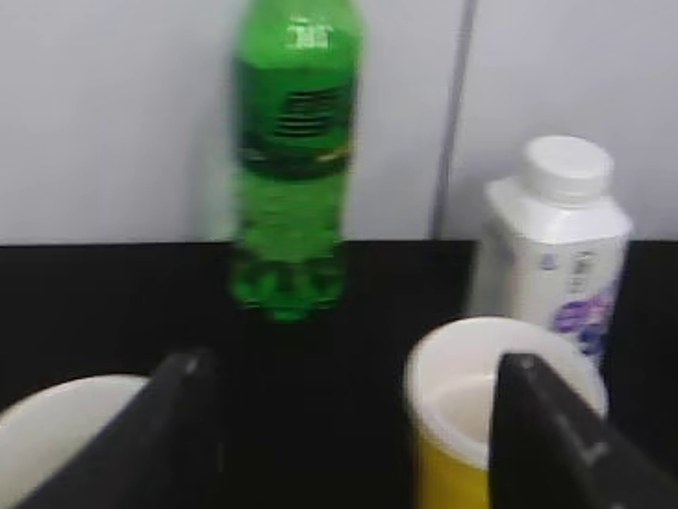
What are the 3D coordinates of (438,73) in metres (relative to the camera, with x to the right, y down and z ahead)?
(0.058, -0.106, 0.527)

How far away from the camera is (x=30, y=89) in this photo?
50.7 centimetres

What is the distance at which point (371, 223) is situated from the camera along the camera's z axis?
1.888ft

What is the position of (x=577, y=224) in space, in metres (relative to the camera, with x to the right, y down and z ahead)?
(0.110, -0.014, 0.422)

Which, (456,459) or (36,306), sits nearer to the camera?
(456,459)

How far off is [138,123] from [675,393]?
1.069 ft

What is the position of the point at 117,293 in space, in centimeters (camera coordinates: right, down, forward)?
(-12.3, 2.1, 51.2)

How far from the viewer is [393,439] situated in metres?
0.43

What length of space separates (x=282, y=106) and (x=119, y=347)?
154 mm

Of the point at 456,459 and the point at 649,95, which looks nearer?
the point at 456,459

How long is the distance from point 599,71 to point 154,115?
0.867ft

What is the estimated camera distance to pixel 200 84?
20.26 inches

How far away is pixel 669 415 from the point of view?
0.46m

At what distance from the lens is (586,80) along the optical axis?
54.1 centimetres

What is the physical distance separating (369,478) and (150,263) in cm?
19.8

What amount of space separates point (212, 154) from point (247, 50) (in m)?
0.13

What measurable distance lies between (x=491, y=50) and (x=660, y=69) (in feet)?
0.35

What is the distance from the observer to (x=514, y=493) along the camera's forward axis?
4.08 inches

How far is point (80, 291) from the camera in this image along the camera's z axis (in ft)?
1.68

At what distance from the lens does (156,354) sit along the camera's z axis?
1.545 ft
